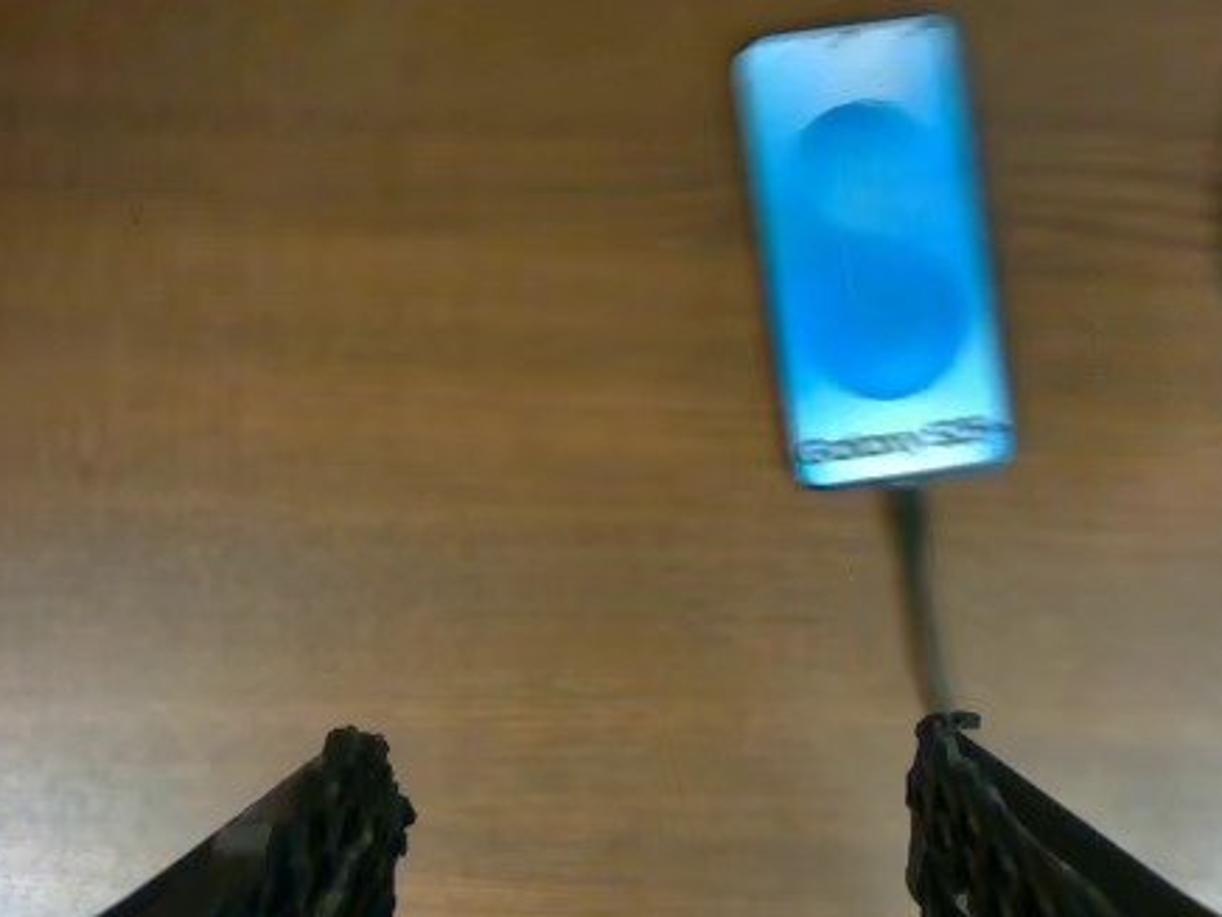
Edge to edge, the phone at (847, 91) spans 79 millimetres.
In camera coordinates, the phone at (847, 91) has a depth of 313 millimetres.
